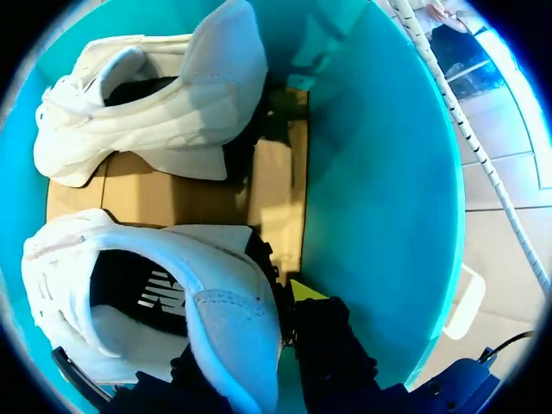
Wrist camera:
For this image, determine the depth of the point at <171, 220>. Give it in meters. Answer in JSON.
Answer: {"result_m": 0.141}
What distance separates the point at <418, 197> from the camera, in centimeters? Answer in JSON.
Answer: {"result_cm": 5.4}
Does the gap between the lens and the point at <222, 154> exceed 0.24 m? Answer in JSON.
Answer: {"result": false}
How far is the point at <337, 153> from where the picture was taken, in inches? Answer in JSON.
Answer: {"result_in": 4.6}
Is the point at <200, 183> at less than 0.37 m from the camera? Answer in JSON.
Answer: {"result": true}
